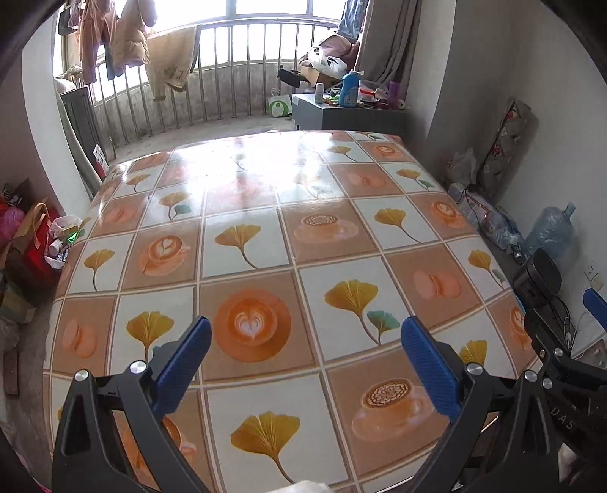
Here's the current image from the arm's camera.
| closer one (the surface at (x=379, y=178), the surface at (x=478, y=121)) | The surface at (x=379, y=178) |
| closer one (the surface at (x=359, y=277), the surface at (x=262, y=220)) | The surface at (x=359, y=277) |
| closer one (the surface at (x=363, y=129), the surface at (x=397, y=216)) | The surface at (x=397, y=216) |
